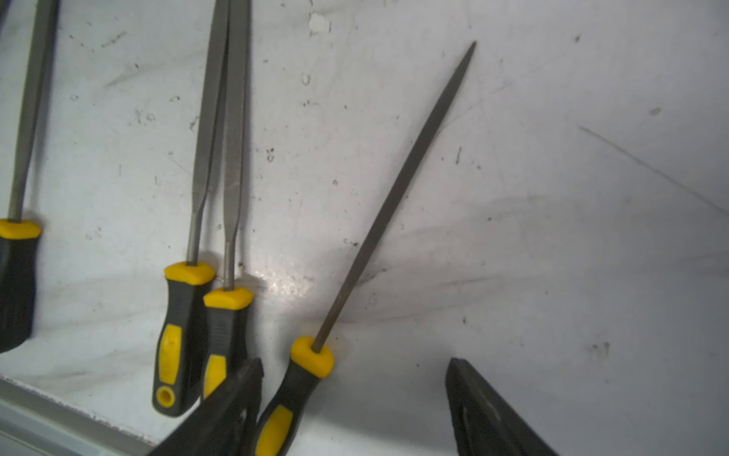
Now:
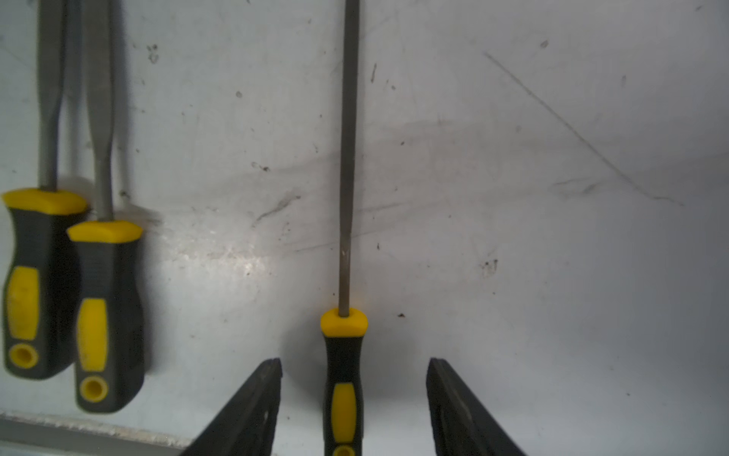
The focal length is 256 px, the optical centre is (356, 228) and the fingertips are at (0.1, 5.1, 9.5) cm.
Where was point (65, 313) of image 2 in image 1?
[195, 362]
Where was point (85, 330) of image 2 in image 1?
[210, 379]
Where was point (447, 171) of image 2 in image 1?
[541, 246]
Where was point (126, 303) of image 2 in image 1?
[239, 359]
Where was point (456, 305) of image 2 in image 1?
[557, 390]
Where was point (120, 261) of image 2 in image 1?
[238, 323]
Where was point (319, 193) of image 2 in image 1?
[404, 266]
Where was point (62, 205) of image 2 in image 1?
[201, 277]
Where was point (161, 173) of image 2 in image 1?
[270, 248]
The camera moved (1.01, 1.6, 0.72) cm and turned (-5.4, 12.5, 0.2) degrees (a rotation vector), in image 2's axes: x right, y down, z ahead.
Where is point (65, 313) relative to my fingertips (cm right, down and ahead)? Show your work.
Same point in image 1: (195, 362)
Lens distortion: small
Corrected for the turn = (195, 362) rotated by (5.4, -12.5, -0.2) degrees = (115, 354)
Parallax in x = 115 - 65 = 50 px
Pixels from centre = 115 - 356 = -241 px
Depth = (focal length · move right - pixels from centre · move ahead) / parallax = (256 · 1.01 - (-241) · 0.72) / 50 = (258.56 - (-173.52)) / 50 = 432.08 / 50 = 8.6 cm
Right of the camera ≈ -9.8 cm
Down from the camera ≈ 2.7 cm
Offset = (right, down, depth) - fingertips = (-9.8, 2.7, 8.6) - (0.1, 5.1, 9.5) = (-9.9, -2.4, -0.9) cm
Would the fingertips close on that exact spot? no
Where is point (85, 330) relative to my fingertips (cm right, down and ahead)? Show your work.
Same point in image 1: (210, 379)
Lens distortion: small
Corrected for the turn = (210, 379) rotated by (5.4, -12.5, -0.2) degrees = (136, 370)
Parallax in x = 136 - 85 = 51 px
Pixels from centre = 136 - 356 = -220 px
Depth = (focal length · move right - pixels from centre · move ahead) / parallax = (256 · 1.01 - (-220) · 0.72) / 51 = (258.56 - (-158.4)) / 51 = 416.96 / 51 = 8.2 cm
Right of the camera ≈ -8.7 cm
Down from the camera ≈ 3.1 cm
Offset = (right, down, depth) - fingertips = (-8.7, 3.1, 8.2) - (0.1, 5.1, 9.5) = (-8.8, -2.0, -1.3) cm
Would the fingertips close on that exact spot? no
